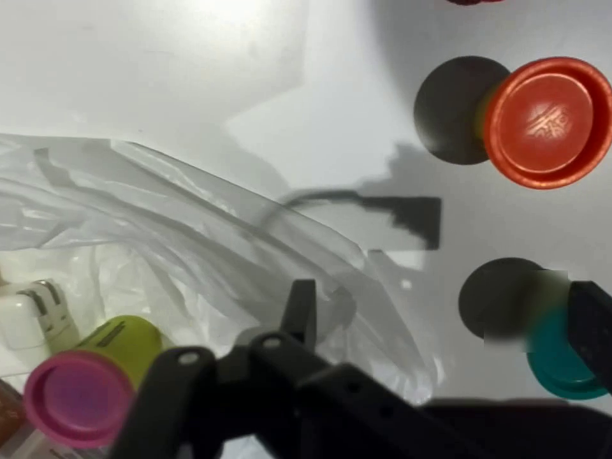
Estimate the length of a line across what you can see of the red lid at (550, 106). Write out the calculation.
Real span ≈ 5.0 cm
Endpoints: (550, 58), (550, 188)
Apparent span = 188 - 58 = 130 px
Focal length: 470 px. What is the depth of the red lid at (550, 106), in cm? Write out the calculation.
Distance from the camera = focal length · real span / apparent span = 470 · 5.0 / 130 = 18.1 cm
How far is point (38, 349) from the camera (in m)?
0.24
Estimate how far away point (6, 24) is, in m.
0.22
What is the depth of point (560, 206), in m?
0.25
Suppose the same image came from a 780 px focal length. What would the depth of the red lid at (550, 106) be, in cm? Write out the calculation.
Distance from the camera = focal length · real span / apparent span = 780 · 5.0 / 130 = 30.0 cm
